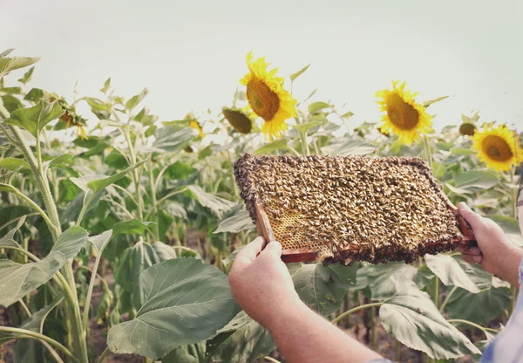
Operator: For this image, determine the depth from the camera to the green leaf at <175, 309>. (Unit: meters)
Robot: 1.24 m
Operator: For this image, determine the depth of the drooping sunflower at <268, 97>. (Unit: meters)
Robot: 1.58 m
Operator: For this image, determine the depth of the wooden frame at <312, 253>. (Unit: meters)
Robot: 1.17 m
